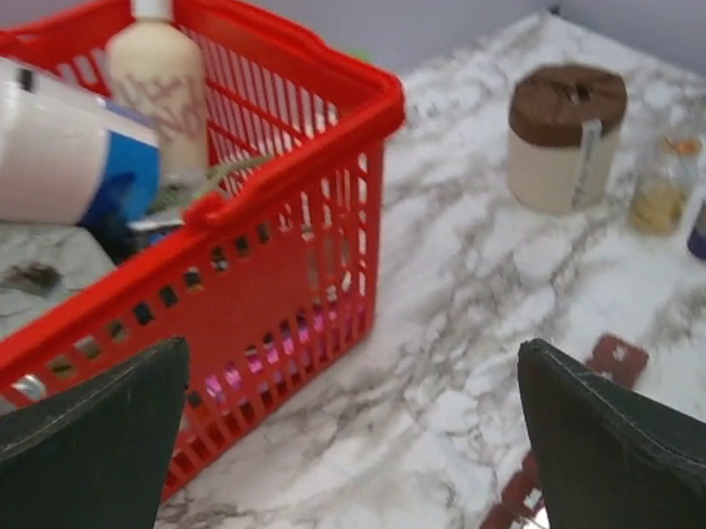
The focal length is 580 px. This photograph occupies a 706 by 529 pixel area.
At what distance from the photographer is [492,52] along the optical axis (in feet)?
2.761

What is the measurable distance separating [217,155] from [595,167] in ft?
1.209

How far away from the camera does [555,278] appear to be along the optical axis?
0.544m

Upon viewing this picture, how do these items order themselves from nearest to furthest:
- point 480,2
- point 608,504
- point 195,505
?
point 608,504
point 195,505
point 480,2

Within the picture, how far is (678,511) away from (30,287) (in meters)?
0.422

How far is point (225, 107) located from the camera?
52.9 cm

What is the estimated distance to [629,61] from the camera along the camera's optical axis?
2.567 feet

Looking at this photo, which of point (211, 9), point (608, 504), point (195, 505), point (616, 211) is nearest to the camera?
point (608, 504)

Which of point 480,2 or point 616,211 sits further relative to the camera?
point 480,2

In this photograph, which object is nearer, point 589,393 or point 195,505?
point 589,393

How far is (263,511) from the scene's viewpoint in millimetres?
429

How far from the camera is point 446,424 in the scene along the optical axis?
1.502 ft

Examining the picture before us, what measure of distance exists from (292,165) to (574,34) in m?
0.705

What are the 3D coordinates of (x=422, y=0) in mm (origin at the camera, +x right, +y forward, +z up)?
(94, 779, 352)

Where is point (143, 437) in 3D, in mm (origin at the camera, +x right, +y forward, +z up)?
(-44, 122, -36)

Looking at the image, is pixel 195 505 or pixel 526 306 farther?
pixel 526 306

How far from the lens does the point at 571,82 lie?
0.561m

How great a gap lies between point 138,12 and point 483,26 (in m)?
0.556

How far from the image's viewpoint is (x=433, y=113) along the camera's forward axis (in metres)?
0.753

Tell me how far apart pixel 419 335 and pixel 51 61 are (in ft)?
1.262

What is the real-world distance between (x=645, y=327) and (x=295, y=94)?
353 millimetres

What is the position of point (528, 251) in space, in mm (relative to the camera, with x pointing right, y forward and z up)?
(174, 570, 12)

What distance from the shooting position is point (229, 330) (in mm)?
372
